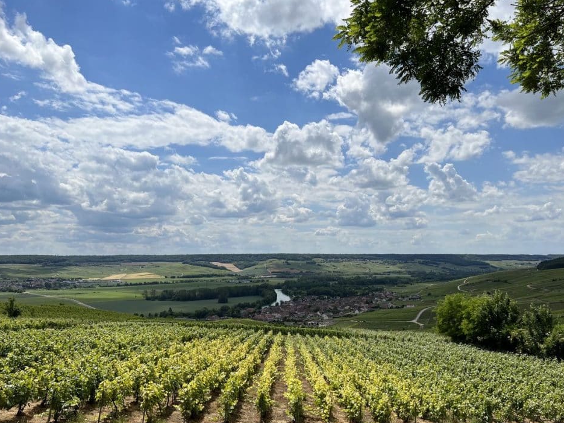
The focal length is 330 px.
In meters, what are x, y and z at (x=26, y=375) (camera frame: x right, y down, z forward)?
(-10.57, 6.79, 13.83)

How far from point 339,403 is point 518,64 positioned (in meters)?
18.2

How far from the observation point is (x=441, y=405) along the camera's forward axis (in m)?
16.8

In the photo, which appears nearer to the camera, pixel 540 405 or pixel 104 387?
pixel 104 387

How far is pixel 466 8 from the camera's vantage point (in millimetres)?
9280

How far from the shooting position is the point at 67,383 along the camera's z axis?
43.3ft

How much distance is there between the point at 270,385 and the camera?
70.9 feet

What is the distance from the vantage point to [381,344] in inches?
1933

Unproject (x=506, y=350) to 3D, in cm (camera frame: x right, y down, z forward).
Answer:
(3794, 2359, 5414)

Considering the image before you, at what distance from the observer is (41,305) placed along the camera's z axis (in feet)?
240

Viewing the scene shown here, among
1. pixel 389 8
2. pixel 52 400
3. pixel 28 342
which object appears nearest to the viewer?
pixel 389 8

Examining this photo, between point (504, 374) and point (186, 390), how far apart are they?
28.9m

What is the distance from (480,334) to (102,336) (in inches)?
2365

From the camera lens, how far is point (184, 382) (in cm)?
1723

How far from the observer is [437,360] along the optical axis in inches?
1431

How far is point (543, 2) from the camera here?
347 inches

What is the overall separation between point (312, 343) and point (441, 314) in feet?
116

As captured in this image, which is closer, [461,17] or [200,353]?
[461,17]

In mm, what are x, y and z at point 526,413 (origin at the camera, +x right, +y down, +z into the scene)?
(14529, 12020, 18920)

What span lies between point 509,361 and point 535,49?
39.4 metres

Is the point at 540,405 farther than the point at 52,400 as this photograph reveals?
Yes

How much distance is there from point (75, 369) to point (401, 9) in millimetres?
19379

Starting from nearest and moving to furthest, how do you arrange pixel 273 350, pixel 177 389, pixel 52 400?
pixel 52 400 < pixel 177 389 < pixel 273 350
